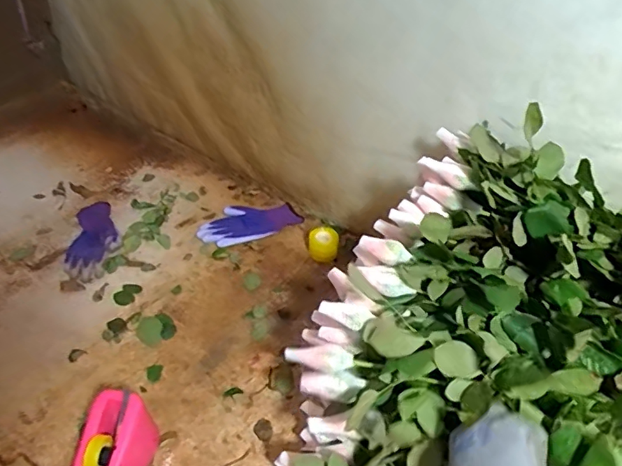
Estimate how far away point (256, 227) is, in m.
1.099
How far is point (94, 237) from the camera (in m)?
1.016
